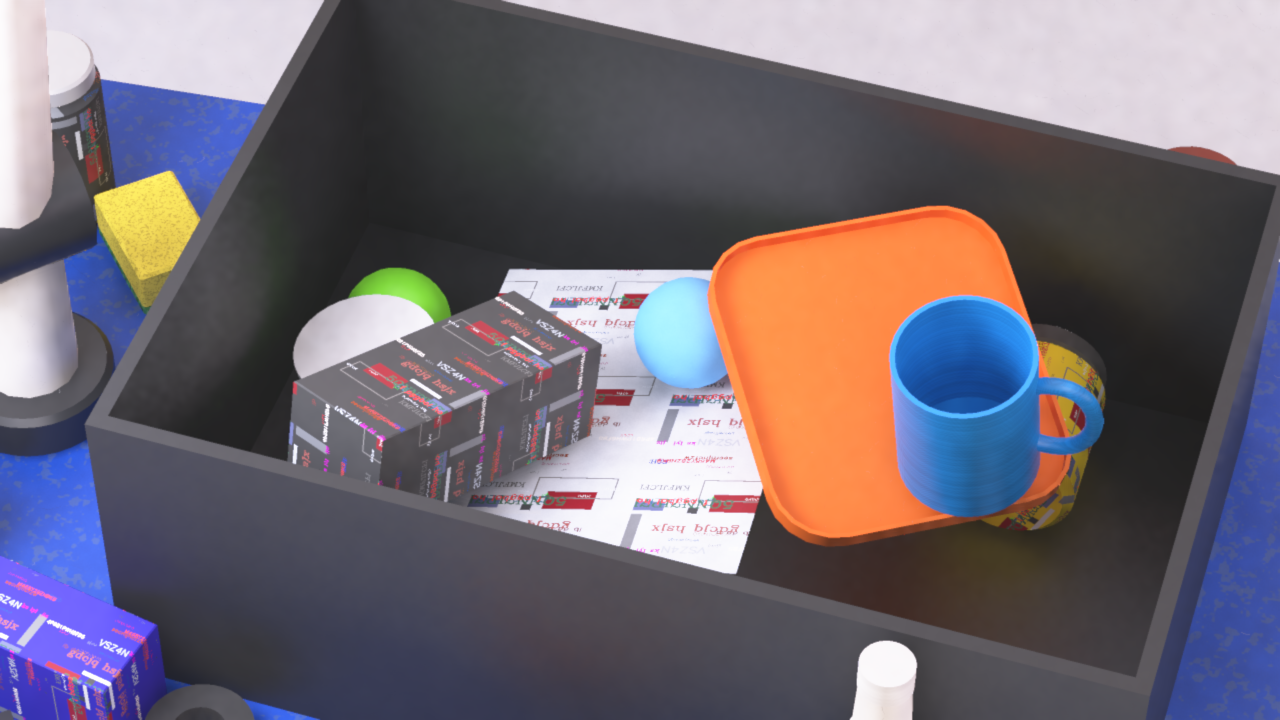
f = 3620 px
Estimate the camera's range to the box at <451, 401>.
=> 2.05 meters.
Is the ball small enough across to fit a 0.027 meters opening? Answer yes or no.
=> No.
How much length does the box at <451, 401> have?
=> 0.19 meters.
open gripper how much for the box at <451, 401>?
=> 0.10 meters.
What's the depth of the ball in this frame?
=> 2.14 meters.
